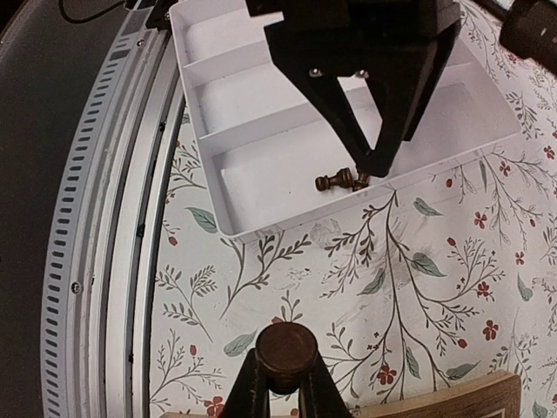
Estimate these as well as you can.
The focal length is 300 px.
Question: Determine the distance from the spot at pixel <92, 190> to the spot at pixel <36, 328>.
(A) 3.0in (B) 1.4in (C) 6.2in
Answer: C

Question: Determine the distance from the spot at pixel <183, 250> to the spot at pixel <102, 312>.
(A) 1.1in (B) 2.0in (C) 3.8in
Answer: C

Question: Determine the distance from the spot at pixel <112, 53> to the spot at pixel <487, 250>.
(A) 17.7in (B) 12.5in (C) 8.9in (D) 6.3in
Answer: A

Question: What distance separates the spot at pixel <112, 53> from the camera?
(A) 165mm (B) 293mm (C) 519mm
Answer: B

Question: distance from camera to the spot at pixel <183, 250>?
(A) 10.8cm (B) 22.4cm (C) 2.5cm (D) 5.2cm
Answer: B

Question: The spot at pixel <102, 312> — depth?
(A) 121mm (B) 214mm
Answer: B

